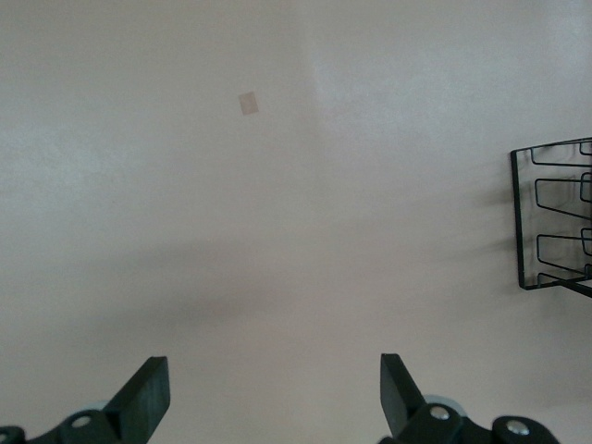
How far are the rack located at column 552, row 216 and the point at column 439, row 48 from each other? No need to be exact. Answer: 32 cm
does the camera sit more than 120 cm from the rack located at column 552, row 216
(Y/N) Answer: N
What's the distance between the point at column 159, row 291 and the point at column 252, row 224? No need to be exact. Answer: 18 cm
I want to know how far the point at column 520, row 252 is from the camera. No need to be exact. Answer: 57 cm
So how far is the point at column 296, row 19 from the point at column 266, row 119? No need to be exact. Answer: 15 cm
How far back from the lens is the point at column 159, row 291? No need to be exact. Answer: 57 cm
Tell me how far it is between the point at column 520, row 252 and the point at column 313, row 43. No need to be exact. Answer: 46 cm
